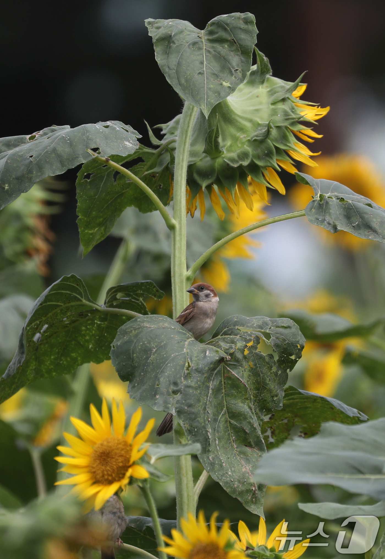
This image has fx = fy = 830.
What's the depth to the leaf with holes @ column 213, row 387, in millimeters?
598 mm

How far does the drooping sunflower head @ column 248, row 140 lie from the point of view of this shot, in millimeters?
692 mm

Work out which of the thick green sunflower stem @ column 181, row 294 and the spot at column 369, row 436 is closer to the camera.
The spot at column 369, row 436

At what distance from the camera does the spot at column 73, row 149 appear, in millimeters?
613 mm

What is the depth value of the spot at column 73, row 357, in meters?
0.730 m

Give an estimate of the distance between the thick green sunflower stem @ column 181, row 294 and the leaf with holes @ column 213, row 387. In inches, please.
4.1 in

